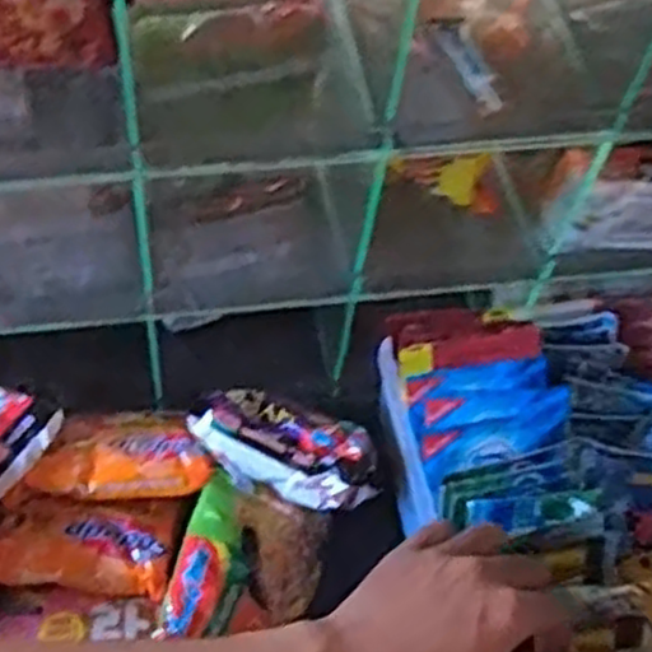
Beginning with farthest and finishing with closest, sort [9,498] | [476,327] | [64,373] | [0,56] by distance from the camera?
1. [64,373]
2. [476,327]
3. [9,498]
4. [0,56]

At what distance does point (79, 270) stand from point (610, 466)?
403 mm

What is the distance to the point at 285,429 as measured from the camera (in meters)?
0.579

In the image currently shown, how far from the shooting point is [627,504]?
614mm

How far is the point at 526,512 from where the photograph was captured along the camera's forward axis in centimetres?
54.5

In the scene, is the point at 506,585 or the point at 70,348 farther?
the point at 70,348

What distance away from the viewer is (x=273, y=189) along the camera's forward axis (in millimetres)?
671

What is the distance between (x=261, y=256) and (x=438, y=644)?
0.346 metres

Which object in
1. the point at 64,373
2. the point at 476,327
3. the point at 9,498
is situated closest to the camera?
the point at 9,498

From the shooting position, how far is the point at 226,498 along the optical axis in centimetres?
57.1

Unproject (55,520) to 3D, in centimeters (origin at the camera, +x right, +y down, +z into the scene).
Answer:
(-16.8, 12.1, 55.1)

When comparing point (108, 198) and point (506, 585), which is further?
point (108, 198)

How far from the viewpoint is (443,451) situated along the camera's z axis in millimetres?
552

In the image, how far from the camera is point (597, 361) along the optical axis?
25.24 inches

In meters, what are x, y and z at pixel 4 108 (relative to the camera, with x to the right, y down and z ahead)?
(-0.196, -0.132, 0.556)

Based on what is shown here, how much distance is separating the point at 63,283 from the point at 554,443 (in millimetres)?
379

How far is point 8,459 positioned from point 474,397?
29.0 centimetres

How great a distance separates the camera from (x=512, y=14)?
61.5cm

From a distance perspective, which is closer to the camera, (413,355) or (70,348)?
(413,355)

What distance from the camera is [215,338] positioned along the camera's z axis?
0.692m

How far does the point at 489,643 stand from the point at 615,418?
0.802ft

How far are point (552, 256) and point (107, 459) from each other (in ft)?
1.011

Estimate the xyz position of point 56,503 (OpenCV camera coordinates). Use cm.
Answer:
(-17.1, 11.3, 56.2)
